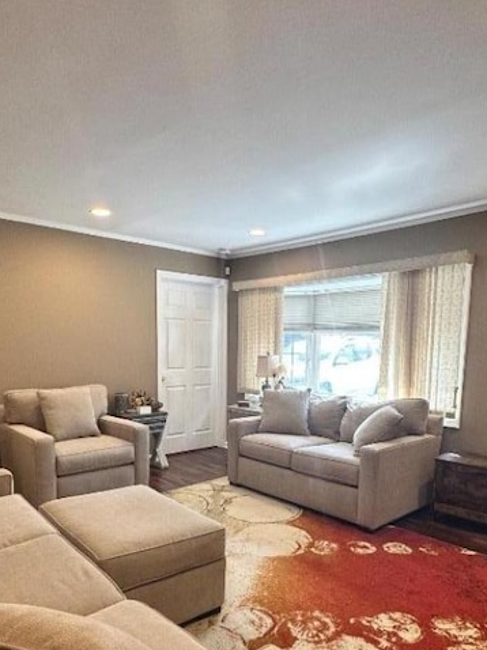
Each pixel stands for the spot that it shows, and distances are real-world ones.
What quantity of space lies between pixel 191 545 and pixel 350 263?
342 centimetres

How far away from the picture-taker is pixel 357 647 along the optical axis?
6.33 ft

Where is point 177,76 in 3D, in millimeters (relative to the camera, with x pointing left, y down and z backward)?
(266, -959, -2149)

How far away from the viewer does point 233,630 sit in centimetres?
203

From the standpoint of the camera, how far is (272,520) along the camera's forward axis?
3.44m

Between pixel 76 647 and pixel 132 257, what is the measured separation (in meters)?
4.71

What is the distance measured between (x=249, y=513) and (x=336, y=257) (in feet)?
8.66

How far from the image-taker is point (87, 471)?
372cm

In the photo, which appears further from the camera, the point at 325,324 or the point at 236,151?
the point at 325,324

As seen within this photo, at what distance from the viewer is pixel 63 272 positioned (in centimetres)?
470

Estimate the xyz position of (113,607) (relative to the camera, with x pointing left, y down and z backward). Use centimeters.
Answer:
(41, 90, -141)

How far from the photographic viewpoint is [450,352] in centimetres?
402

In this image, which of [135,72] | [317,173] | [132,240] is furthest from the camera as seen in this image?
[132,240]

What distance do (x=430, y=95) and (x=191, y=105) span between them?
103cm

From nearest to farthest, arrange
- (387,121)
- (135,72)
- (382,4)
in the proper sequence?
(382,4), (135,72), (387,121)

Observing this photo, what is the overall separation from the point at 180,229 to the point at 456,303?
2.53 meters

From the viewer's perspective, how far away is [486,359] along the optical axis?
3800mm

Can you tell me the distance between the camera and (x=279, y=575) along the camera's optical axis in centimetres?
257

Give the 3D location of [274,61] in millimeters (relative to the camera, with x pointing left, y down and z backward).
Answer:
(-113, -960, -2044)

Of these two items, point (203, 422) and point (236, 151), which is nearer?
point (236, 151)

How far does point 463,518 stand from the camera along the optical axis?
136 inches

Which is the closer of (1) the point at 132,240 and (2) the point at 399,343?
(2) the point at 399,343

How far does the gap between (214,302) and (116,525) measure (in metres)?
4.14
